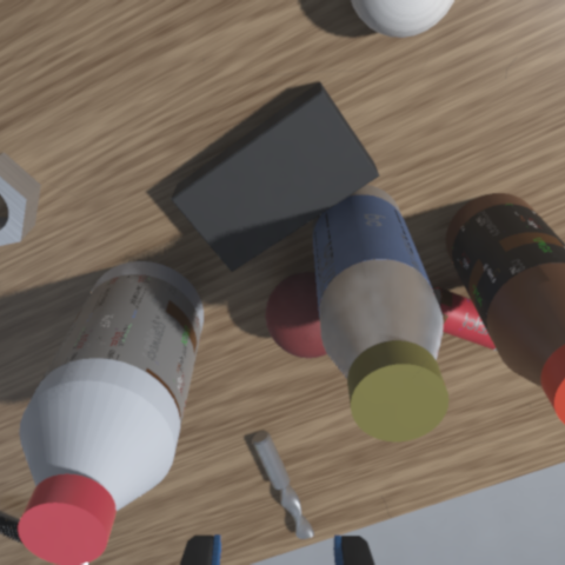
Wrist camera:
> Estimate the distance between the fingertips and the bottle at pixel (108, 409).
12.0 centimetres
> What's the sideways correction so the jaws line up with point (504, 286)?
8.7 centimetres to the right
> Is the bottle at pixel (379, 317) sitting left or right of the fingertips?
right
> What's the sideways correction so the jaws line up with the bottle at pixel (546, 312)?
9.5 centimetres to the right
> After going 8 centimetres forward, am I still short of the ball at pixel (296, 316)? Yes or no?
yes
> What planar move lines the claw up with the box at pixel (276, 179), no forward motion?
0.0 centimetres to the left, 1.6 centimetres up
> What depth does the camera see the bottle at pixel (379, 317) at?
21.6 centimetres
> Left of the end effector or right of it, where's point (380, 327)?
right
